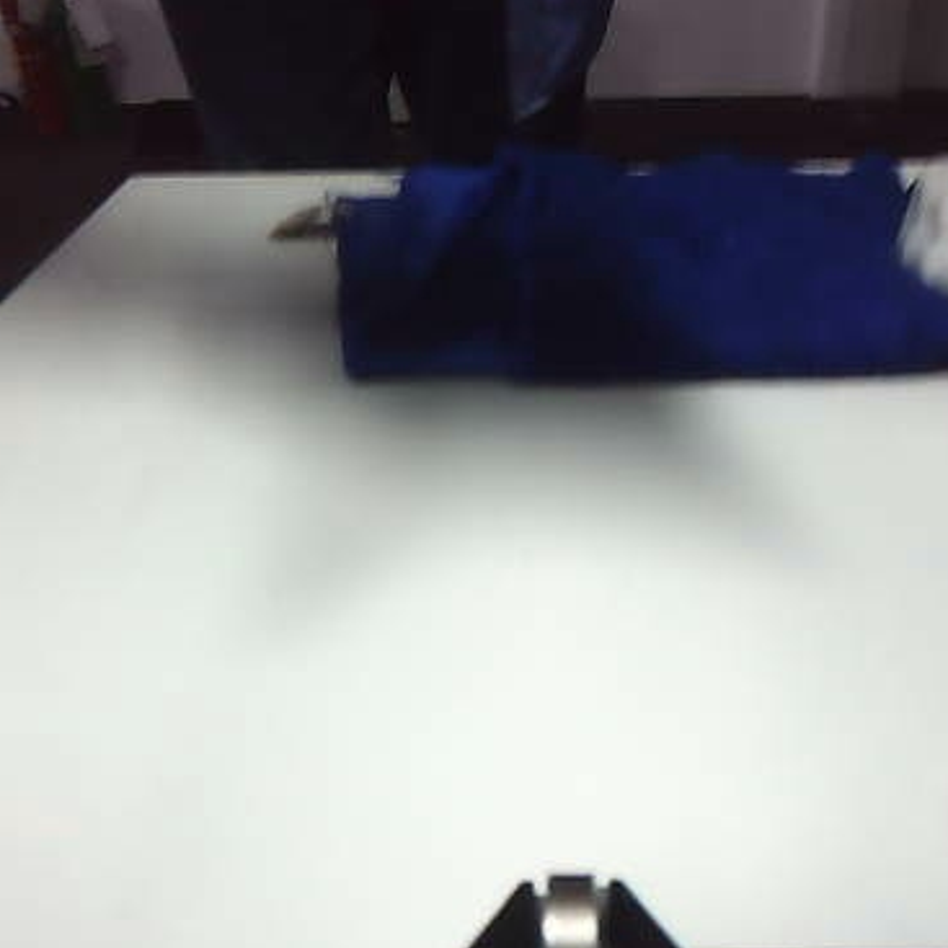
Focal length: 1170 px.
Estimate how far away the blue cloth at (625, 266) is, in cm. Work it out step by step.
Real span ≈ 19.1 cm
Opposite edges: (339, 266), (902, 266)
Span in the image = 902 - 339 = 563 px
Distance from the camera = focal length * real span / span in the image = 1170 * 19.1 / 563 = 39.7 cm
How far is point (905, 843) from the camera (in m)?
0.20
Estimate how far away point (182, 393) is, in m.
0.35
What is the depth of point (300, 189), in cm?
51.1
